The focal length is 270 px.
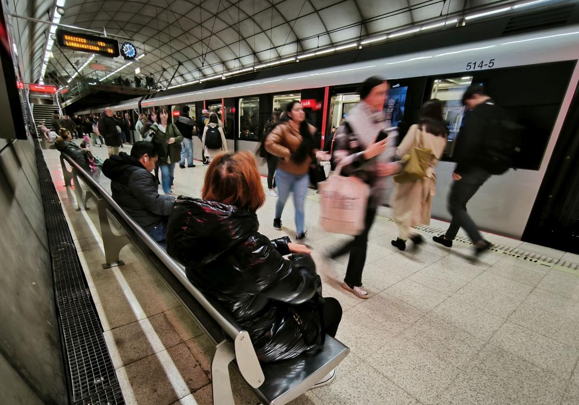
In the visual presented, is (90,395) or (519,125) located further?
(519,125)

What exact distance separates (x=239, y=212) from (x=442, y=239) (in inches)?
129

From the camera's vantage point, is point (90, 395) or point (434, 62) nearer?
point (90, 395)

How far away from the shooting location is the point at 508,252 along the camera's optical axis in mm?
3221

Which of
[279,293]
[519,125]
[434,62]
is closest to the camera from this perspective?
[279,293]

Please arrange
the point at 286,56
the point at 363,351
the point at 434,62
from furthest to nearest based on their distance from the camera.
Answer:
the point at 286,56 > the point at 434,62 > the point at 363,351

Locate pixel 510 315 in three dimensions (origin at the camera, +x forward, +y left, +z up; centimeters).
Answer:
(217, -181, -92)

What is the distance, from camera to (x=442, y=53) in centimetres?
350

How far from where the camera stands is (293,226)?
387 cm

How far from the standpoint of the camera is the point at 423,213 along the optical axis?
9.28 feet

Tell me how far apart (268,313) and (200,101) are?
847 cm

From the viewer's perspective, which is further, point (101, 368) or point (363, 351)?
point (363, 351)

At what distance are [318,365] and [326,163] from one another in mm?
4176

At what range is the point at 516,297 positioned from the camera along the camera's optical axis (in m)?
2.39

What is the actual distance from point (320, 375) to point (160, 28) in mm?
23736

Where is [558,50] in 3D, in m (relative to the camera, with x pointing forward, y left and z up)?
(2.79, -2.83, 1.60)

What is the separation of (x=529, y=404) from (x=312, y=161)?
2.46 meters

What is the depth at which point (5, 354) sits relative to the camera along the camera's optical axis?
0.93 metres

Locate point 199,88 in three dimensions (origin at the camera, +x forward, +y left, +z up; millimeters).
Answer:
(8714, 2972, 3741)

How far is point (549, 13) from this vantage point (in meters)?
2.93

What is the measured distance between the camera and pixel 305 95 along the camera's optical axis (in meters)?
5.20

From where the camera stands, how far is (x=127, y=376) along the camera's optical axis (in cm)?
149

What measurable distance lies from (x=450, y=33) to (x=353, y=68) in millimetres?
1376
